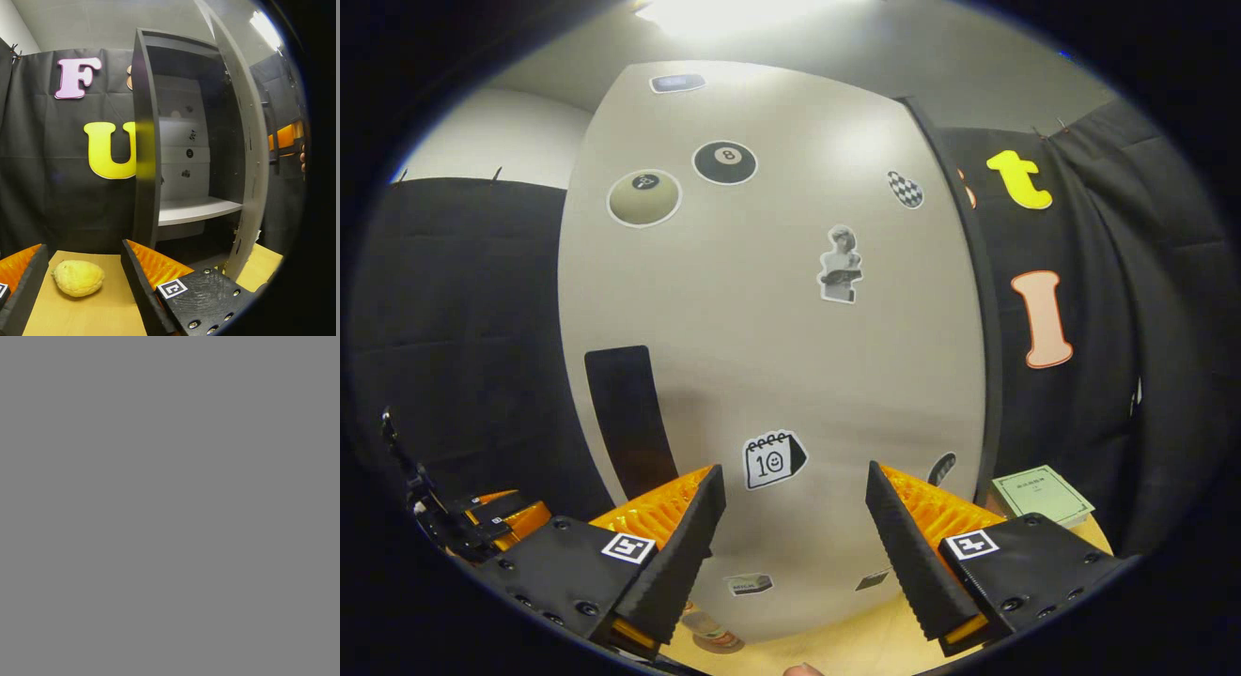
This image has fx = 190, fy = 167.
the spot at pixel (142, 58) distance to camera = 56 cm
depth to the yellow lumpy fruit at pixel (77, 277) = 50 cm
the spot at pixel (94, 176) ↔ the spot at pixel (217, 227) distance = 68 cm
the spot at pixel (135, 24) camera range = 205 cm
